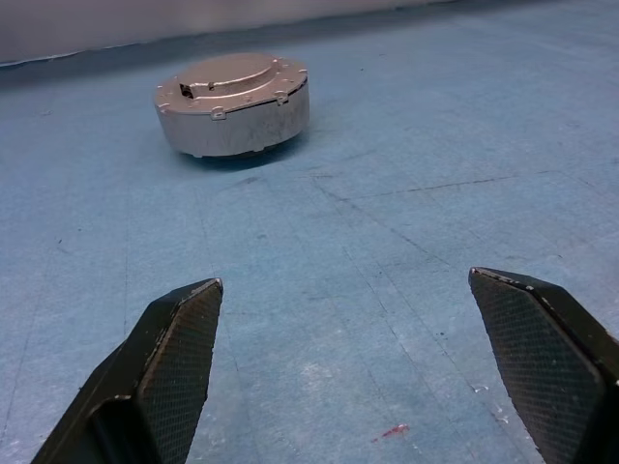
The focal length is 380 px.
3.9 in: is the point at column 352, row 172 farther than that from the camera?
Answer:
Yes.
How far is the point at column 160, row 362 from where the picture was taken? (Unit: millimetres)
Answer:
About 68 mm from the camera.
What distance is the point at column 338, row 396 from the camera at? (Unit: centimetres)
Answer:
11.4 cm, roughly.
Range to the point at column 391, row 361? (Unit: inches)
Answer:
4.7 in or so.
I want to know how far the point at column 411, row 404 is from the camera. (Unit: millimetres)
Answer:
I'd estimate 109 mm.
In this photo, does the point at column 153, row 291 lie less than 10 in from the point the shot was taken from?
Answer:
Yes.
